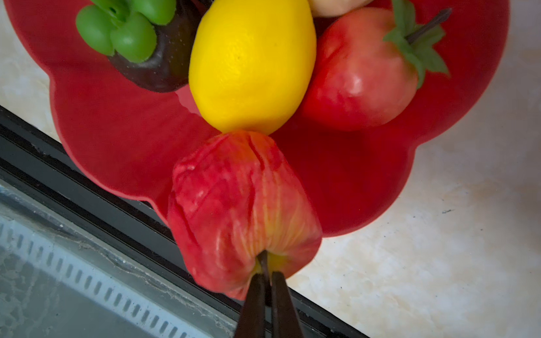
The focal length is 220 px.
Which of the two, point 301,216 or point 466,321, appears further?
point 466,321

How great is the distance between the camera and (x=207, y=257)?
8.3 cm

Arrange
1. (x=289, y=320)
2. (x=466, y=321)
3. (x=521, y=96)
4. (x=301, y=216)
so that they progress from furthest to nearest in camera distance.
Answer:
(x=466, y=321), (x=521, y=96), (x=301, y=216), (x=289, y=320)

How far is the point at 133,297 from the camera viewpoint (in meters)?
0.226

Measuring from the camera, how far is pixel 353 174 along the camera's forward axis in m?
0.144

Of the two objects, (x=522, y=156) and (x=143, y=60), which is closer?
(x=143, y=60)

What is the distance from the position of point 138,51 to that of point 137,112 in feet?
0.198

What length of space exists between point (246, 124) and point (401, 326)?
23.1 cm

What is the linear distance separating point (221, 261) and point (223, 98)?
7.2cm

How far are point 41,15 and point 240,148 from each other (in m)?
0.141

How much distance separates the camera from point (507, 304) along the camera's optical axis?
19.7 centimetres

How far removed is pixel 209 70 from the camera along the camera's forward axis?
10.5cm

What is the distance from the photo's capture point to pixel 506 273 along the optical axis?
18.9 cm

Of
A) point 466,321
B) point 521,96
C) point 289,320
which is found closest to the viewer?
point 289,320

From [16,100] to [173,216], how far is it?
0.704 ft

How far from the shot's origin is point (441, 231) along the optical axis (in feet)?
0.604

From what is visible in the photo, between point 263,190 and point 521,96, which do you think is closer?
point 263,190

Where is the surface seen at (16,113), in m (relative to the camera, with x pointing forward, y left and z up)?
(0.188, 0.223, 0.046)

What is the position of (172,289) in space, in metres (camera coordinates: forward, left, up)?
(0.218, 0.097, -0.110)

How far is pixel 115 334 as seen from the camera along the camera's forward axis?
242 mm

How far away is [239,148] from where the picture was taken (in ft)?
0.319

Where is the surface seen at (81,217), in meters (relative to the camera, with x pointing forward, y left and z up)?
(0.210, 0.182, -0.043)

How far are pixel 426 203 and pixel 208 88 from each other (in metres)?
0.183
